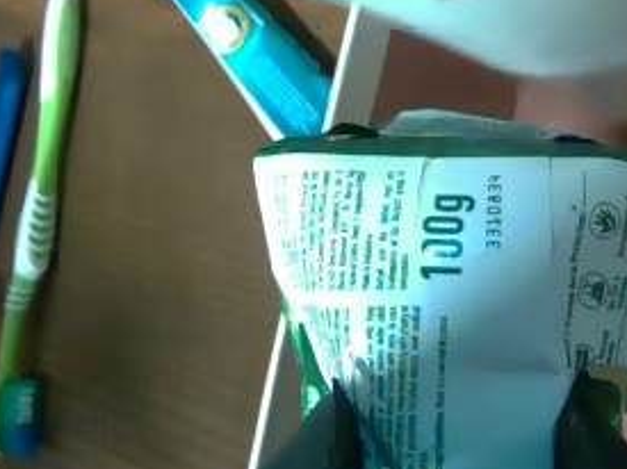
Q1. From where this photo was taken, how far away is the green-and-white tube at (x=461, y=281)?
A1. Roughly 8.4 centimeters from the viewpoint.

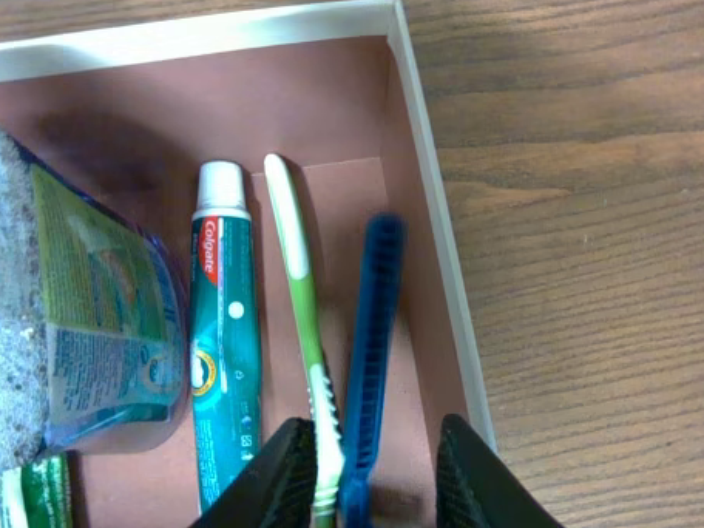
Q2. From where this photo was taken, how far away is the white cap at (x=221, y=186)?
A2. Roughly 18.8 centimeters from the viewpoint.

